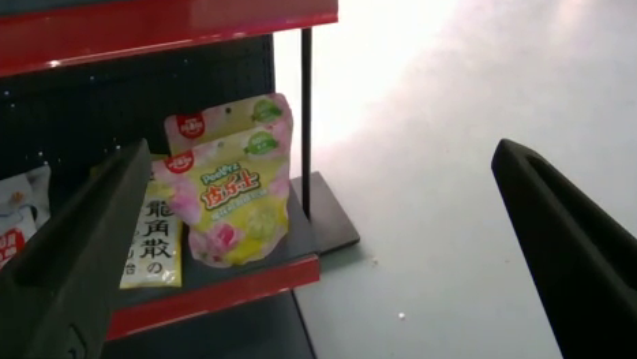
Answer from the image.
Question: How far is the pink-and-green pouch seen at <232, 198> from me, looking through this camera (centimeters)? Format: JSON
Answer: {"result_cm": 59.1}

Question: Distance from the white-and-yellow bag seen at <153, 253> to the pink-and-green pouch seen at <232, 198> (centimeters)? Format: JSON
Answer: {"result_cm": 15.8}

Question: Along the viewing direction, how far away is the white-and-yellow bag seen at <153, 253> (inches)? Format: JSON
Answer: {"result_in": 25.2}

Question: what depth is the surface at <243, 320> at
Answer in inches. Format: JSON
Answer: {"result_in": 39.7}

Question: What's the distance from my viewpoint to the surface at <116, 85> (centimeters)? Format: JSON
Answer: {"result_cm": 69.8}

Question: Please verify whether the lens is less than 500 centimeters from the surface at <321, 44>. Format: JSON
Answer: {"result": true}

